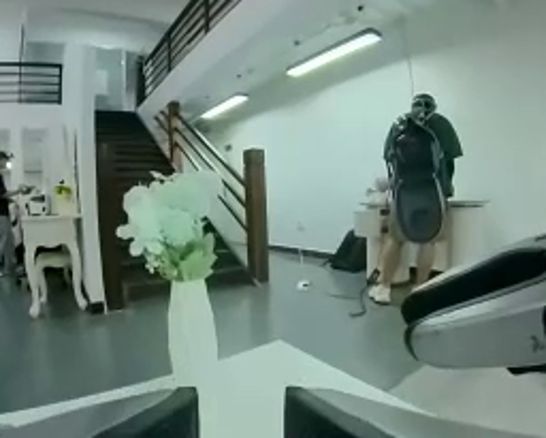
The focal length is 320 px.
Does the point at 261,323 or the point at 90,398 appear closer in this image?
the point at 90,398

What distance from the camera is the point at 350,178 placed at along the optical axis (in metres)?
3.480

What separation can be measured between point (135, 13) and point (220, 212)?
4351mm

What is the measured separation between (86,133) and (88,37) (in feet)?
14.764

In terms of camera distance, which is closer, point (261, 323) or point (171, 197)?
point (171, 197)

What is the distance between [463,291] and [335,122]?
11.826 feet

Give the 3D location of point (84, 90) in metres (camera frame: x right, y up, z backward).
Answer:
(-1.415, 0.994, -2.112)

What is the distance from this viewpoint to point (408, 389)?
127.6 cm

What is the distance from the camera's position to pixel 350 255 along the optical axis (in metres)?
3.314

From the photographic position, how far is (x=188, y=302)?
43.7 centimetres

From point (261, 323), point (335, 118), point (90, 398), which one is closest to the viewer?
point (90, 398)

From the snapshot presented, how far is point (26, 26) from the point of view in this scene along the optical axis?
428.9cm

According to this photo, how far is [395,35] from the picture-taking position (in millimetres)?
2953

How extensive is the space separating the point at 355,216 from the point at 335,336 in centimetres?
124.2

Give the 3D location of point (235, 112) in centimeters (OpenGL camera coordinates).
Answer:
(-55.1, 163.6, -476.3)

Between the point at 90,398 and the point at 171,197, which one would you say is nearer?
the point at 171,197

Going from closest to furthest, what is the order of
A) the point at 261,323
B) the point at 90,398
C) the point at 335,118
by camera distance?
the point at 90,398, the point at 261,323, the point at 335,118

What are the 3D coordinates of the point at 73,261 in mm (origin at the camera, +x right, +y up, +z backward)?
(-1540, -330, -2199)

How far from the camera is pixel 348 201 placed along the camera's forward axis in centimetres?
352.3

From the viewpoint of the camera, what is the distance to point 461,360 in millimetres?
143

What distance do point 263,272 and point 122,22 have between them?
5.576 meters

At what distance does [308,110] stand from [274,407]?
3.760m

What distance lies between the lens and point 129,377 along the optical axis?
1.373m
